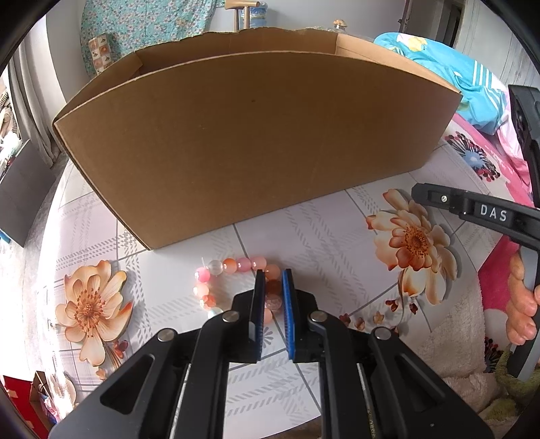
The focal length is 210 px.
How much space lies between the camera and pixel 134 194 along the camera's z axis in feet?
0.285

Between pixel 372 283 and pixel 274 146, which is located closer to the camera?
pixel 274 146

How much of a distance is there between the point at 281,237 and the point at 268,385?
99mm

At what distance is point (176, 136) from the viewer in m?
0.072

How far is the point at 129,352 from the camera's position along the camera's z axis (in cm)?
9.5

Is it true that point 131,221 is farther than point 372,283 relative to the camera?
No

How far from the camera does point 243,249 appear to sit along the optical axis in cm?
14.1

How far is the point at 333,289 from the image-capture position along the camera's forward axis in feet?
0.417

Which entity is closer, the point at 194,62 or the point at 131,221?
the point at 194,62

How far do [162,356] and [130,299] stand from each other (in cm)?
8.7

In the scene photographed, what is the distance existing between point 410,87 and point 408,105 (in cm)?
1.8

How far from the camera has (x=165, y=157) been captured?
79 mm

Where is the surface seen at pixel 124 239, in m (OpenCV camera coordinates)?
(-0.119, 0.011, 0.139)

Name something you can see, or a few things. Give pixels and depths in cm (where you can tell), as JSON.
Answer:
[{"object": "cardboard box", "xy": [253, 135], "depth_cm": 8.9}, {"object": "worktop", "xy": [338, 236], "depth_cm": 14.8}, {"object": "pink bead bracelet", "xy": [236, 267]}]

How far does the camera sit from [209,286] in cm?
12.4

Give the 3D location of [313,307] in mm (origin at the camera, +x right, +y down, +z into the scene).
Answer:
(19, 36, 87)

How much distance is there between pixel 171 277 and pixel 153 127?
98mm

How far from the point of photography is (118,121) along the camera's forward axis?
0.175ft
